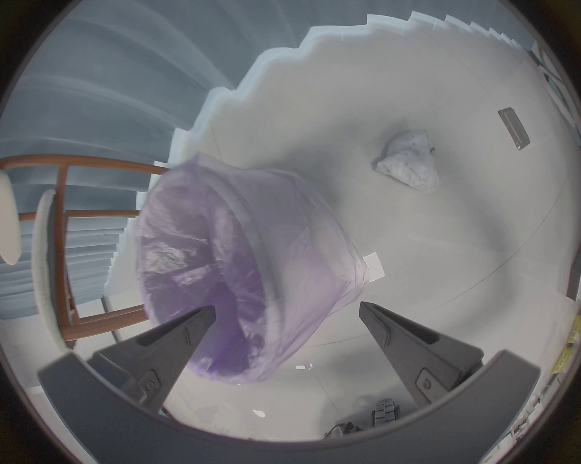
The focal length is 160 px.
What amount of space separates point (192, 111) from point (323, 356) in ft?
2.618

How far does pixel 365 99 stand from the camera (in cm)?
26.3

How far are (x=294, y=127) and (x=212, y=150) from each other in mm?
262

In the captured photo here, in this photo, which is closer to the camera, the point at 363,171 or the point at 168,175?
the point at 168,175

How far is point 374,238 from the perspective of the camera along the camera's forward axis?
0.283 m

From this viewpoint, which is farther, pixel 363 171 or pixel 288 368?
pixel 288 368

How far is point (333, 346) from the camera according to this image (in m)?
0.318

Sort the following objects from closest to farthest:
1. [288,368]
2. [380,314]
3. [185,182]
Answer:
[380,314], [185,182], [288,368]

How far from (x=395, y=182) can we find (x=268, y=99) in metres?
0.383

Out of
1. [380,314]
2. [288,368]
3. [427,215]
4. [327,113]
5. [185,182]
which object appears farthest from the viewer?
[288,368]

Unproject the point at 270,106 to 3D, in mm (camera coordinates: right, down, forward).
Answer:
(-50, -333, 343)

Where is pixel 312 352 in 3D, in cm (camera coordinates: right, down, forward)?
(5.9, 30.9, 33.7)

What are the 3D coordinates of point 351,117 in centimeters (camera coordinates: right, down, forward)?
(13.5, -25.1, 28.0)

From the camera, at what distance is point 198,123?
419mm

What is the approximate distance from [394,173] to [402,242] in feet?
0.440

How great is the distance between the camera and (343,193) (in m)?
0.301

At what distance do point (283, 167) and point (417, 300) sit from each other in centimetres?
41.1

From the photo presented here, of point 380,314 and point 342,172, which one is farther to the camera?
point 342,172

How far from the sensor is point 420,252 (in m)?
0.251

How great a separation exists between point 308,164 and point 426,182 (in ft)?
0.751

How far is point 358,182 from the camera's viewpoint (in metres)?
0.289

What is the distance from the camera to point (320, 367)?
1.086 feet

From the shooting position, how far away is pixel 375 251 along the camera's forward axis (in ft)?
0.932
